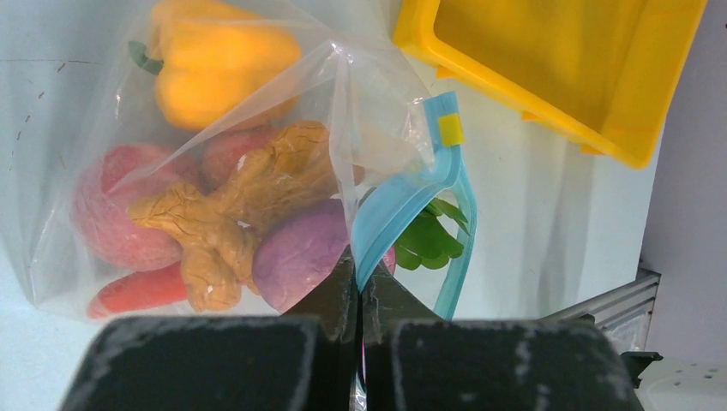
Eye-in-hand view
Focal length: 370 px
The spot at pixel <111, 300> has a depth from the camera of 24 centimeters.
In this image, the depth of the spot at pixel <51, 36> is roughly 21 centimeters.
Of the spot at pixel <147, 131> and the spot at pixel <501, 259>, the one nearer the lens is the spot at pixel <147, 131>.
